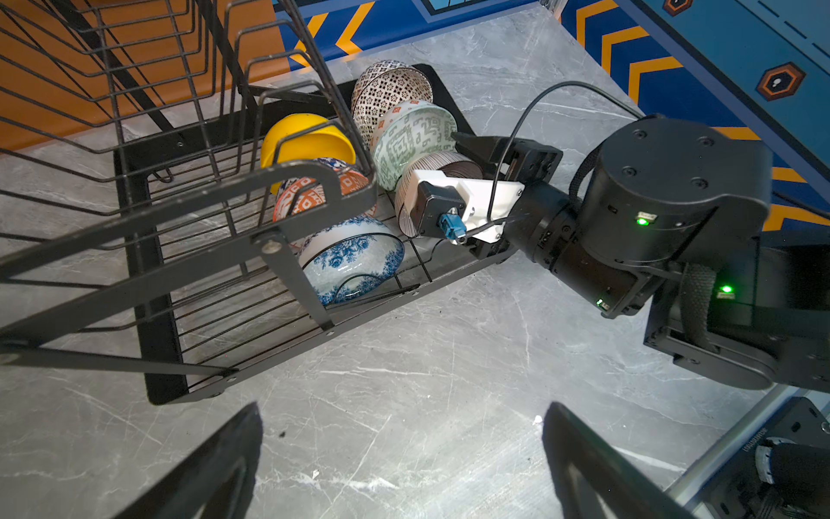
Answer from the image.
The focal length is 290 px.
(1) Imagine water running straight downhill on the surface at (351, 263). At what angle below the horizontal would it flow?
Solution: About 39°.
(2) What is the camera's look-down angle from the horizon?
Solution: About 68°.
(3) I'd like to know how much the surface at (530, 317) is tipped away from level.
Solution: About 0°.
